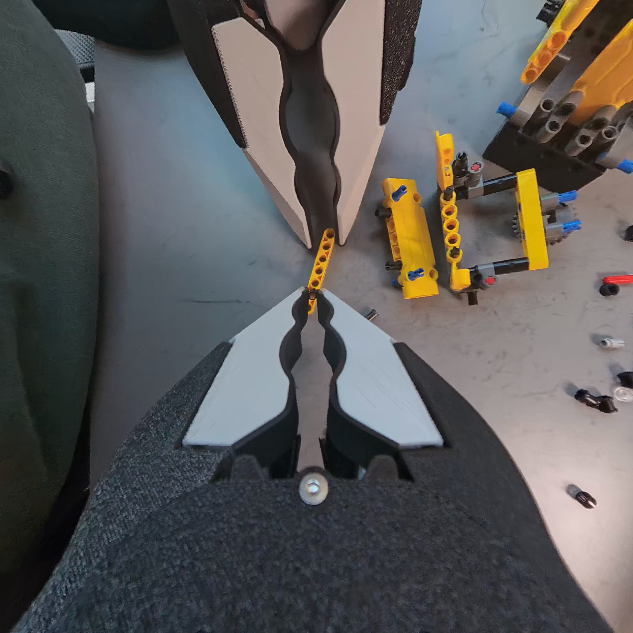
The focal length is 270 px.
the surface at x=405, y=223 depth estimate (centimeters): 15.7
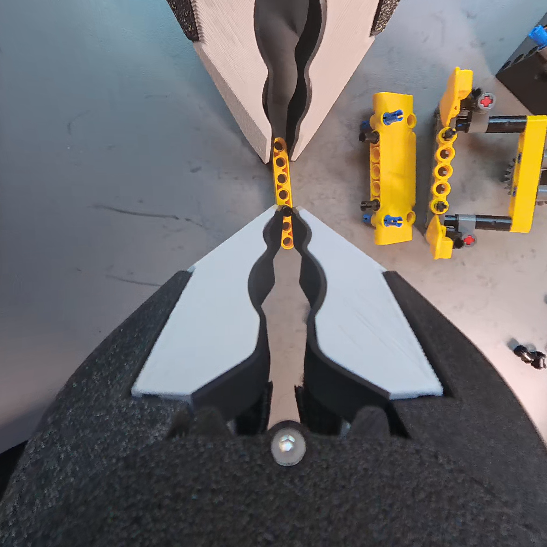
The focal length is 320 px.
the surface at x=233, y=21 depth estimate (centimeters): 9.4
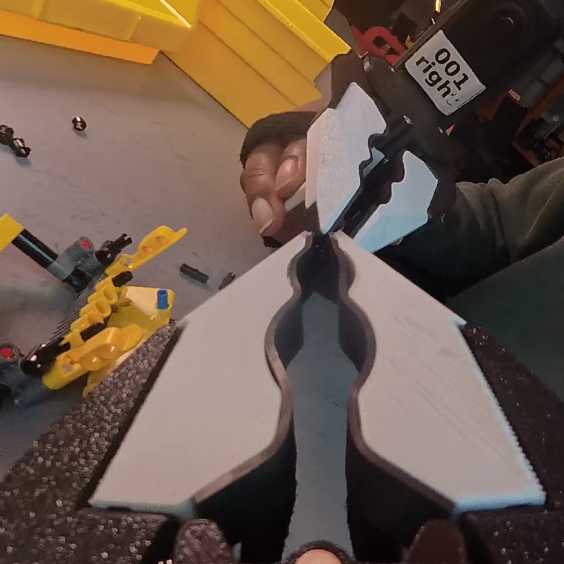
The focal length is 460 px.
the surface at x=248, y=473 depth estimate (centimeters): 6.8
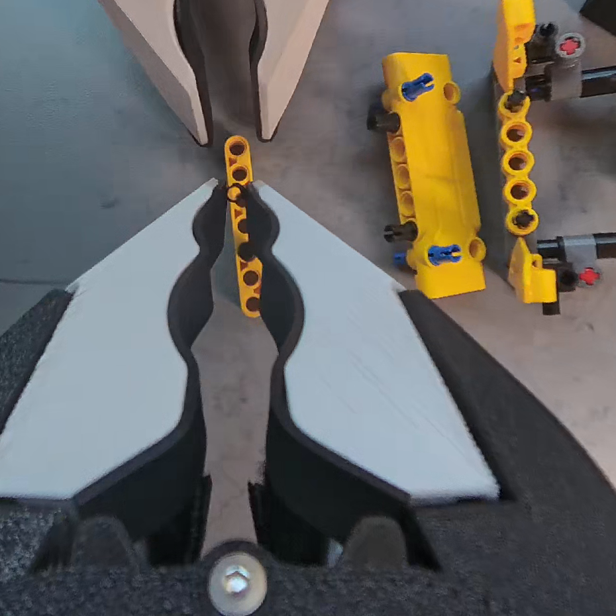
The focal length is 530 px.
the surface at x=97, y=330 depth estimate (centimeters): 8.4
